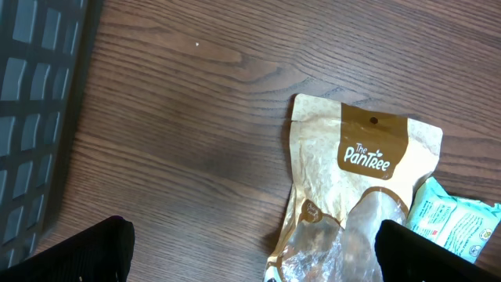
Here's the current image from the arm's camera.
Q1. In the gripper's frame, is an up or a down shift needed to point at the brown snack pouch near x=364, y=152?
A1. down

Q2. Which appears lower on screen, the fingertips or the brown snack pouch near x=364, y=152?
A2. the fingertips

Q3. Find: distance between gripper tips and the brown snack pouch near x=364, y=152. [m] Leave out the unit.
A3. 0.169

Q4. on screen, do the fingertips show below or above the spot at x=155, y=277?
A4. above

